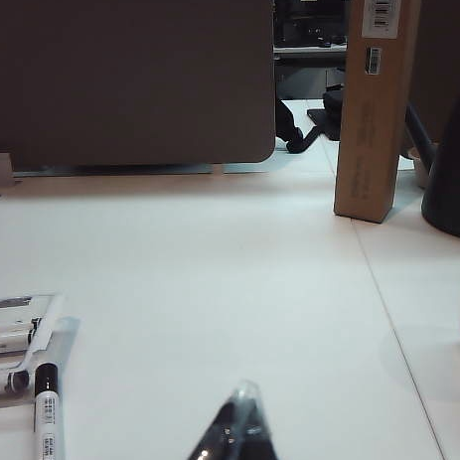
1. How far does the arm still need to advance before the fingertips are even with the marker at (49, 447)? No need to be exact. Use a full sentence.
Depth-wise, along the approach, the marker at (49, 447) lies in front of the fingers by 4 in.
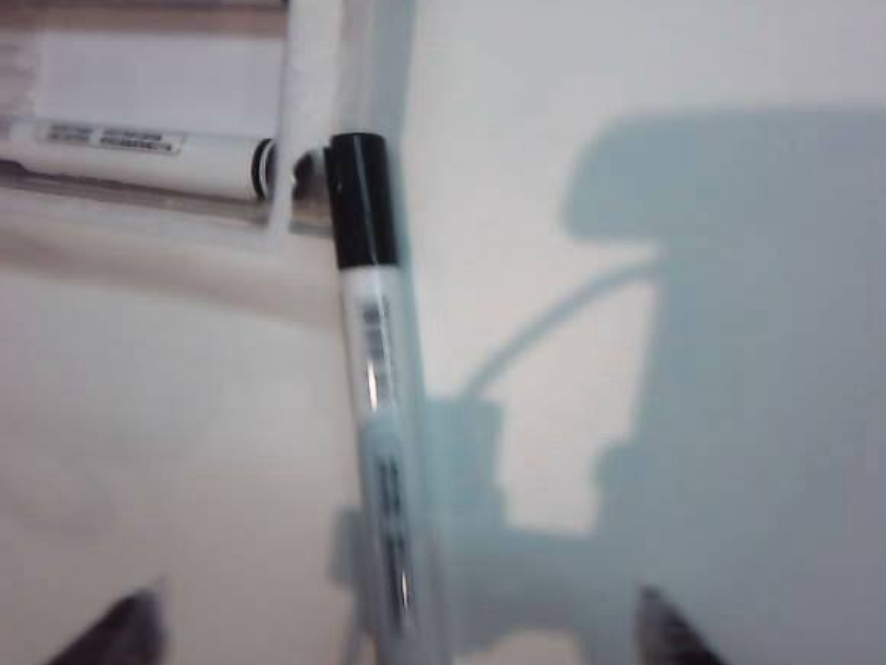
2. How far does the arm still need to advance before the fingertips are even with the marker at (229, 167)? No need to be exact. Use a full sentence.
Depth-wise, along the approach, the marker at (229, 167) lies in front of the fingers by 4 in.
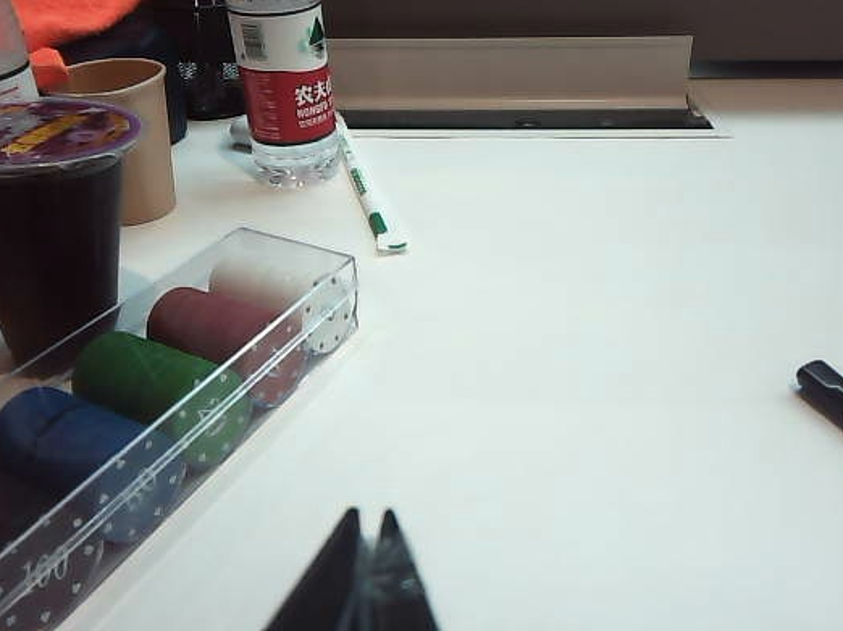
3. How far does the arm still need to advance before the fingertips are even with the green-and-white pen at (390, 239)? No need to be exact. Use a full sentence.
Depth-wise, along the approach, the green-and-white pen at (390, 239) lies in front of the fingers by 13 in.
